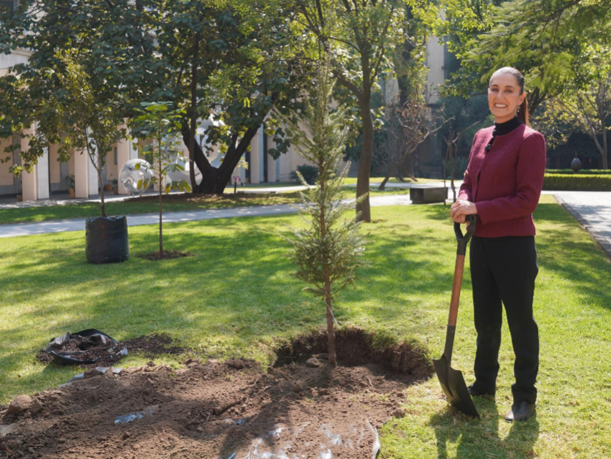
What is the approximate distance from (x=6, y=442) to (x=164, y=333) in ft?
6.95

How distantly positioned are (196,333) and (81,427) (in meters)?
1.94

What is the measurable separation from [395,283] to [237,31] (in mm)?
13285

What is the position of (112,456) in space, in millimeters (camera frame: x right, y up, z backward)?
(-985, -1155, -3122)

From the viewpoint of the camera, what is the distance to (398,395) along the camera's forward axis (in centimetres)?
394

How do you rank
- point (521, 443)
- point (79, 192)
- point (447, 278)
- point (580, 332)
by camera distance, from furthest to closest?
point (79, 192)
point (447, 278)
point (580, 332)
point (521, 443)

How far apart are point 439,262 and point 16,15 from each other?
50.8 ft

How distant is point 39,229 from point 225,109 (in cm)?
674

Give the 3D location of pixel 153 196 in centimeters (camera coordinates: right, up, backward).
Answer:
(-575, 125, -2266)

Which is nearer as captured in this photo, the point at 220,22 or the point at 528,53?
the point at 528,53

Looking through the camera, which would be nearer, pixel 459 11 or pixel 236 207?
pixel 459 11

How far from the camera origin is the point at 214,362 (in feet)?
14.9

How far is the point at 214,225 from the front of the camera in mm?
14388

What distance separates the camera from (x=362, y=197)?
174 inches

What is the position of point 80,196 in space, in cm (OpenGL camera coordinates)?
(-987, 148, -2639)

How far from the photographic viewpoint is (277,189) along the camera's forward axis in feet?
100

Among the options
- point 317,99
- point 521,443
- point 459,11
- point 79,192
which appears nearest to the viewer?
point 521,443

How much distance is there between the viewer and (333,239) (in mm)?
4203

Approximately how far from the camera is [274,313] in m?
5.95

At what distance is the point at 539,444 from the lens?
10.5 feet

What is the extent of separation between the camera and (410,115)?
28.9m

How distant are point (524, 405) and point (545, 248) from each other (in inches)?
279

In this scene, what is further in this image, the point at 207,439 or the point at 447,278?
the point at 447,278
